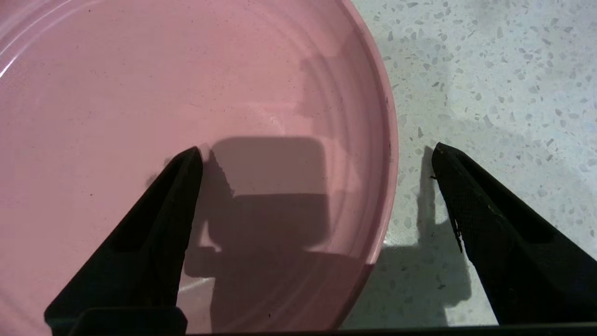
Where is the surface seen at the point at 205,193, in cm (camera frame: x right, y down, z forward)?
(-3.9, 1.0, 12.6)

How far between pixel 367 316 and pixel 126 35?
6.44 inches

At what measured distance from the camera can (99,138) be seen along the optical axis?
0.431 ft

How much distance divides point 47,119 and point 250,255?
110 millimetres

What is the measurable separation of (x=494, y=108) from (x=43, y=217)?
0.201 m

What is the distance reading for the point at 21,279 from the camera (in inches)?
4.75

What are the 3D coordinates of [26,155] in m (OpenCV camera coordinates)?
(-0.119, -0.006, 0.130)

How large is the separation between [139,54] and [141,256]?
0.345 ft

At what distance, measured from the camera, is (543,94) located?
0.132 m

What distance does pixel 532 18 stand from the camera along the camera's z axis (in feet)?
0.456

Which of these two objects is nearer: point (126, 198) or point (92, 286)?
point (92, 286)

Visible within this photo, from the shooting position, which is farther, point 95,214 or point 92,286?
point 95,214

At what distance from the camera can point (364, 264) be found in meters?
0.099

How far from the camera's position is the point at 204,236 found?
0.405 ft

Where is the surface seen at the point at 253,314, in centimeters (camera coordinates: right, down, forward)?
(-1.7, 5.6, 11.6)

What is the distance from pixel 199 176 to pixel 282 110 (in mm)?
45

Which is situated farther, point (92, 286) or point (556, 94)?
point (556, 94)

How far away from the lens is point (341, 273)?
108mm

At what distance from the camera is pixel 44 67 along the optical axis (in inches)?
5.40

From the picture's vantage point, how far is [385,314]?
11.8 centimetres
